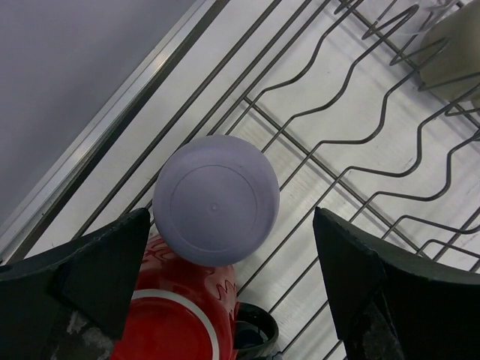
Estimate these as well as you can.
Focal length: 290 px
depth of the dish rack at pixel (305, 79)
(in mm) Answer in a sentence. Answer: From where the picture was taken, the dish rack at pixel (305, 79) is about 253 mm away.
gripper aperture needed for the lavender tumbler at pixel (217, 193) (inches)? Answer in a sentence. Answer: The lavender tumbler at pixel (217, 193) measures 2 in across.
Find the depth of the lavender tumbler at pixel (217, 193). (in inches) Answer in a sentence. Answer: The distance between the lens and the lavender tumbler at pixel (217, 193) is 5 in.
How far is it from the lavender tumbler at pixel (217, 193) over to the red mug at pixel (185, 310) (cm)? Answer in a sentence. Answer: The distance from the lavender tumbler at pixel (217, 193) to the red mug at pixel (185, 310) is 6 cm.
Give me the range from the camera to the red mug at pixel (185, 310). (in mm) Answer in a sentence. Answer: The estimated depth of the red mug at pixel (185, 310) from the camera is 140 mm.
